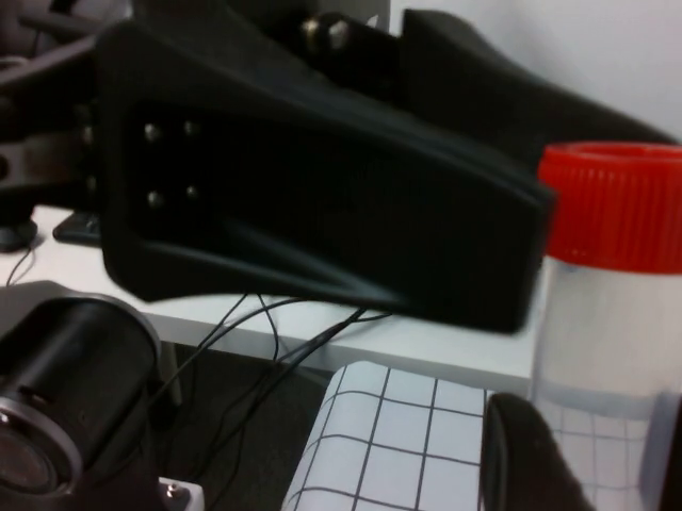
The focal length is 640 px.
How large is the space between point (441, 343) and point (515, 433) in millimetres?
472

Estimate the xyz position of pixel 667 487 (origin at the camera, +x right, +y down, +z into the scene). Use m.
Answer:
(0.056, 0.038, 0.109)

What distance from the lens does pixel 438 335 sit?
0.570m

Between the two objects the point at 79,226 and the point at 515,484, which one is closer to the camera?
the point at 515,484

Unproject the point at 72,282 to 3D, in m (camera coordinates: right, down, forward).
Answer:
(-0.266, 0.020, 0.666)

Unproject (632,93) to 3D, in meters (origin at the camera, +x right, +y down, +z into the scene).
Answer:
(0.272, -0.154, 0.589)

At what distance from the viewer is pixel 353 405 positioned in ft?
1.612

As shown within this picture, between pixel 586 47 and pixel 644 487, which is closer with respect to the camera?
pixel 644 487

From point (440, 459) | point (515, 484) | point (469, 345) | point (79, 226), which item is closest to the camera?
point (515, 484)

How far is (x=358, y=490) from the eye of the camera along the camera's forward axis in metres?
0.426

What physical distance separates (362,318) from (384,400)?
0.111 meters

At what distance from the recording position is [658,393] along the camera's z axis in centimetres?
10.8

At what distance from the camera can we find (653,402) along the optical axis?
108 mm

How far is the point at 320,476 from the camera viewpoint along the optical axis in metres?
0.433

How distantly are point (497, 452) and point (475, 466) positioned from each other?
37.5 centimetres

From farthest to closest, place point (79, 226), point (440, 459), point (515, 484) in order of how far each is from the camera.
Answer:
point (79, 226) > point (440, 459) > point (515, 484)

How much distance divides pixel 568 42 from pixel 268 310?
36.9cm

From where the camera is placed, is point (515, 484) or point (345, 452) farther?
point (345, 452)

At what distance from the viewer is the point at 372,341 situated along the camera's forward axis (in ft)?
1.855

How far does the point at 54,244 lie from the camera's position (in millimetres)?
730

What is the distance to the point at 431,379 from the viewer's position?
0.523m

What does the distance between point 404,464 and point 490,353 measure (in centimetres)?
14.9
